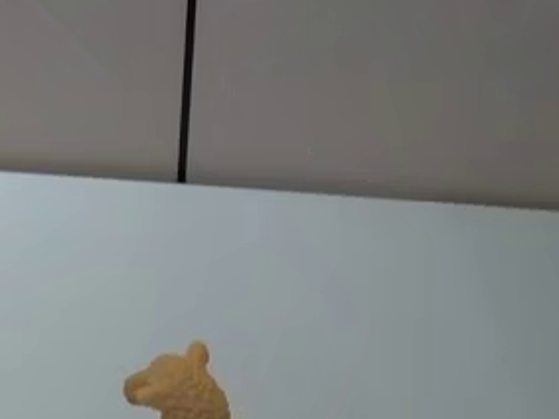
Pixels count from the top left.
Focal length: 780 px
What distance separates the spot at pixel <403, 58> from the camera?
1) 16.2 inches 2) 10.4 inches
Answer: 1)
In this picture, how far from the camera is the spot at pixel <238, 253>?
1) 8.0 inches 2) 15.1 inches
Answer: 2)
So how far away from us is the spot at pixel <4, 52> in this picture?
1) 7.4 inches 2) 3.5 inches 3) 1.7 inches 4) 15.5 inches
Answer: 4)
how far away is the spot at pixel <502, 48> from the camera in this shot
1) 58.2 inches 2) 16.2 inches 3) 30.7 inches 4) 8.5 inches
Answer: 2)
Along the viewing direction, how far away is the spot at pixel <311, 346>?
1) 26.7 inches 2) 13.0 inches
Answer: 2)
Report the point-to-point distance between the spot at pixel <311, 346> and the spot at pixel <508, 115>.
1) 13.6 inches 2) 7.3 inches 3) 47.0 inches 4) 25.3 inches
Answer: 2)
